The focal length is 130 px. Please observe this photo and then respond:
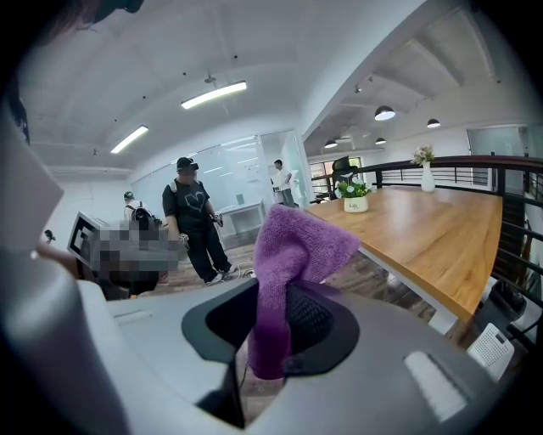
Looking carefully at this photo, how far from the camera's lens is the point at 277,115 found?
287.0 centimetres

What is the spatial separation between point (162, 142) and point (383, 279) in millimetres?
5408

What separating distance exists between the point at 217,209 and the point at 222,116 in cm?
250.4

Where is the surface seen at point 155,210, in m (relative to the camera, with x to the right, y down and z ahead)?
(-3.612, -0.157, 3.114)

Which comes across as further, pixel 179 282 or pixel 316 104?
pixel 316 104

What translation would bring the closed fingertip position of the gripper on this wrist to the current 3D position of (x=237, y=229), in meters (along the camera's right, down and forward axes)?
(-0.956, 0.338, 3.280)

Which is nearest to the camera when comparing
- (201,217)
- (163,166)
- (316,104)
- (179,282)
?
(201,217)

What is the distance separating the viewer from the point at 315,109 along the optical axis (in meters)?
2.030

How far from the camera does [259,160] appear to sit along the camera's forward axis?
10.288 feet

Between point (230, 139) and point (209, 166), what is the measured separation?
2.857ft

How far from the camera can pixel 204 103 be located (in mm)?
2538

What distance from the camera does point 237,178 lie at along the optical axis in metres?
3.173

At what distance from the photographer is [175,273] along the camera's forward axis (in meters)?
1.886

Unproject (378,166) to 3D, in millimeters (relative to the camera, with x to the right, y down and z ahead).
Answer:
(1205, -555, 1174)

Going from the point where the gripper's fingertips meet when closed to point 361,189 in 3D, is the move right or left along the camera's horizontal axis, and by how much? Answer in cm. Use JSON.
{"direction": "right", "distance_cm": 43.6}

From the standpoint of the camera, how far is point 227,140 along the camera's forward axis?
2961 mm

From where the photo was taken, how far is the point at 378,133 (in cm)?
435.6

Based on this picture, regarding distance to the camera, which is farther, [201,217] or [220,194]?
[220,194]

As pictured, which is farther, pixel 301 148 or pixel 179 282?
pixel 301 148

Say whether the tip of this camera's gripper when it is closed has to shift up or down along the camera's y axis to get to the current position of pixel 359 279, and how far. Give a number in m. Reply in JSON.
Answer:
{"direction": "down", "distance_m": 0.558}

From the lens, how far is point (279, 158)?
12.169 feet

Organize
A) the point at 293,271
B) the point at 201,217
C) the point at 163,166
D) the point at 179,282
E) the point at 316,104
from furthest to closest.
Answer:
the point at 163,166
the point at 316,104
the point at 179,282
the point at 201,217
the point at 293,271

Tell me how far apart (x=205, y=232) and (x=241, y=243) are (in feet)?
4.043

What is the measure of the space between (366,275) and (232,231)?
3119mm

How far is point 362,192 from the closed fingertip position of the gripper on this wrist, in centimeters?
64.8

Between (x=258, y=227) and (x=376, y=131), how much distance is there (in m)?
6.696

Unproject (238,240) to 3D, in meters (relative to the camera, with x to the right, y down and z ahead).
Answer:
(-0.807, 0.573, 2.895)
